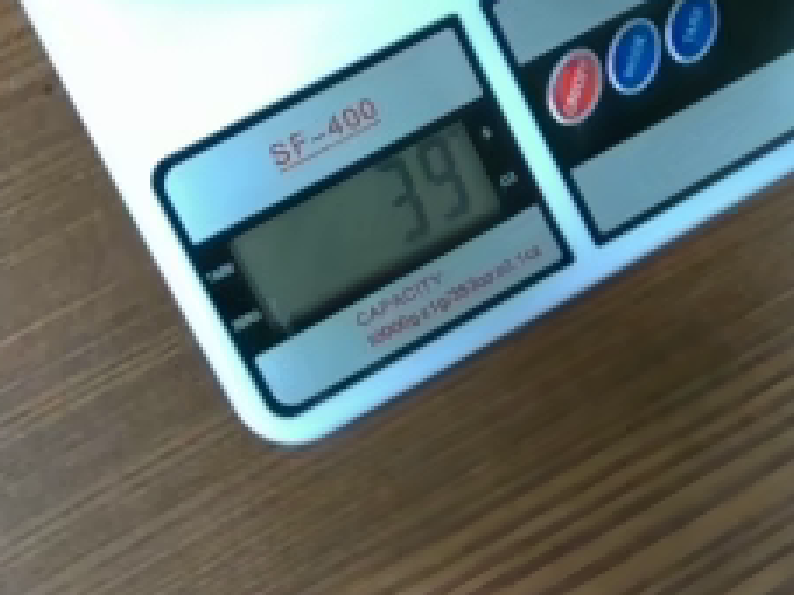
> How wide does the grey display measure (centimetres)? Format: JSON
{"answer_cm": 2.1}
> Need to know how long the grey display is before moving on. Use centimetres. Format: JSON
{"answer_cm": 5.1}
> Distance between the grey display at (383,222) and the scale at (414,134) please
Use centimetres. Format: JSON
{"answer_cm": 1.8}
